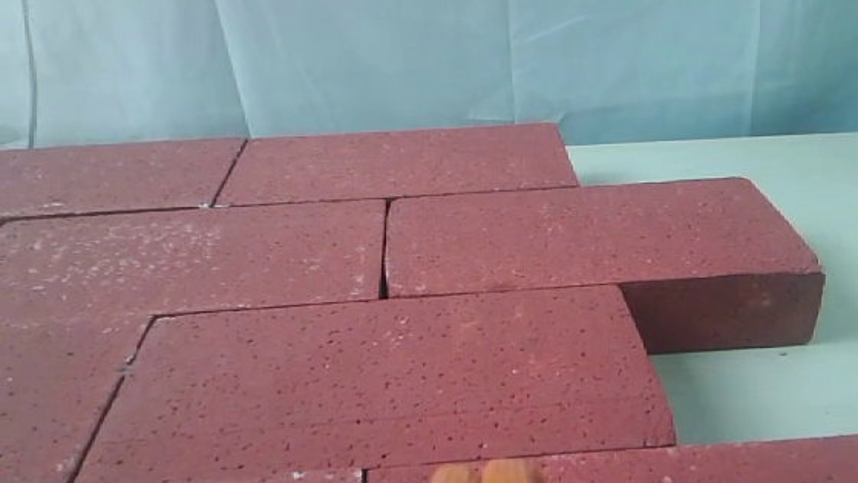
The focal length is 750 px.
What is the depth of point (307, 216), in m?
0.471
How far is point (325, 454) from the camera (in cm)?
30.0
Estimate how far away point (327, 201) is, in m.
0.488
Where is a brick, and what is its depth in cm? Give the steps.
Pixel: (713, 270)
Edges: (388, 284), (815, 257)
Size in the image = √((815 − 388)² + (284 − 257)²) = 428 px
Real size ≈ 23.0 cm
Depth = focal length × real size / size in the image = 750 × 23.0 / 428 = 40.3 cm
